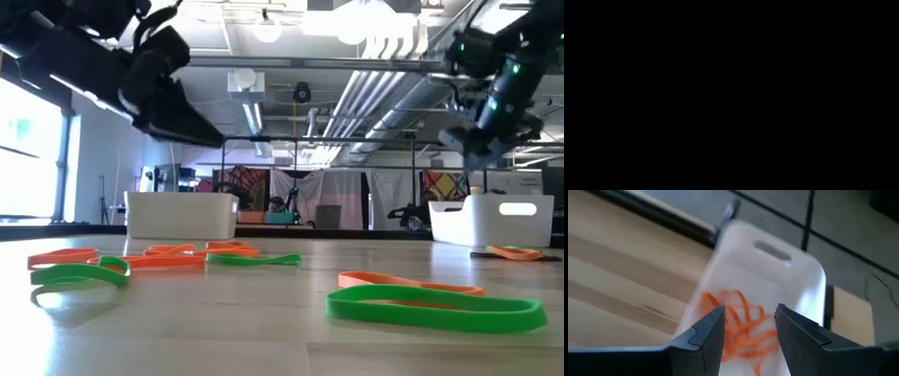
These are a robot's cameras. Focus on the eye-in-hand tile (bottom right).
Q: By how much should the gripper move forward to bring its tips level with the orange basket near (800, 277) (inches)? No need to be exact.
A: 5 inches
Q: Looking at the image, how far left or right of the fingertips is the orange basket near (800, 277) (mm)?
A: Right: 80 millimetres
